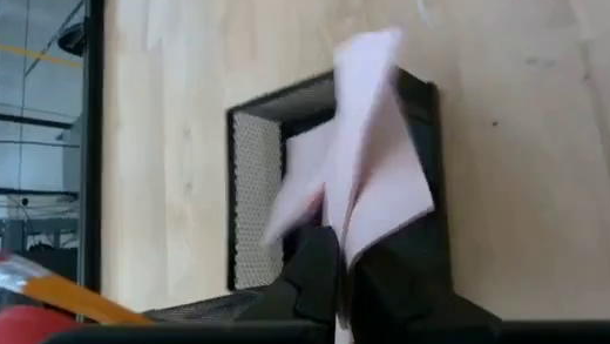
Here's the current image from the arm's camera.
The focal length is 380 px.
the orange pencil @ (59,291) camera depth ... 0.1 meters
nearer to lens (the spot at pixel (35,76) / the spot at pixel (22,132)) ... The spot at pixel (22,132)
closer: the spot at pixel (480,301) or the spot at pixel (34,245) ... The spot at pixel (480,301)
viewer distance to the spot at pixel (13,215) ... 2.5 meters
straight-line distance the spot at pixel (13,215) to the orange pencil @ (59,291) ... 3.1 meters
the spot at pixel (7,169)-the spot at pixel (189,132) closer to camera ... The spot at pixel (189,132)
